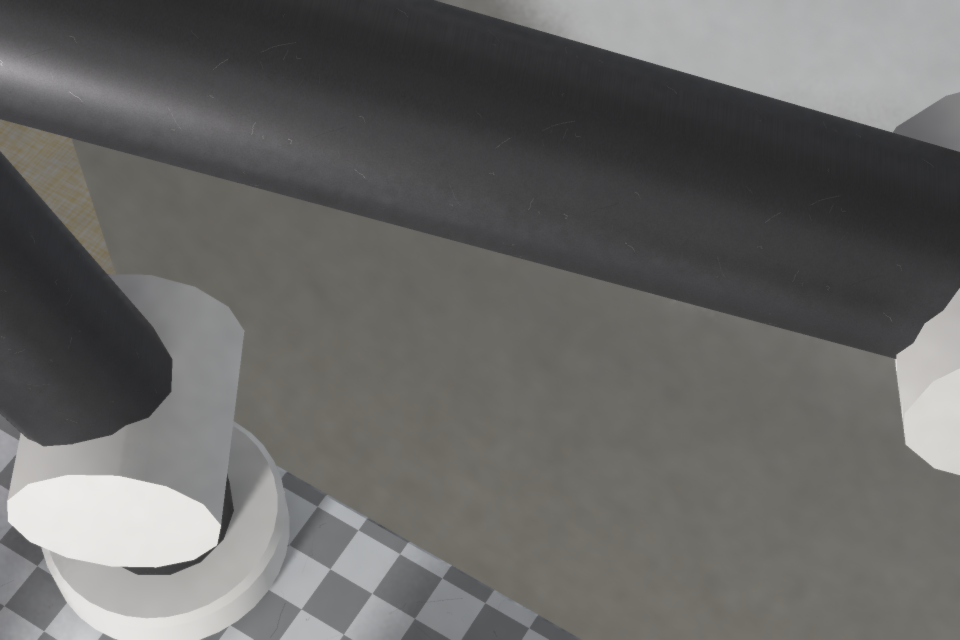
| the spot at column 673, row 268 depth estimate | 0.59 metres |
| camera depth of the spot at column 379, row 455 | 1.78 metres |
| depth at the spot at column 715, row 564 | 1.54 metres |
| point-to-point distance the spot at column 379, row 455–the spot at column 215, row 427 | 0.95 metres |
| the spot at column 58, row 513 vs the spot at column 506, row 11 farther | the spot at column 506, row 11 |
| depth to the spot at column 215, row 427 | 0.84 metres |
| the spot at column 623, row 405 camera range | 1.41 metres |
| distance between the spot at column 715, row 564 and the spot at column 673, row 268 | 0.99 metres |
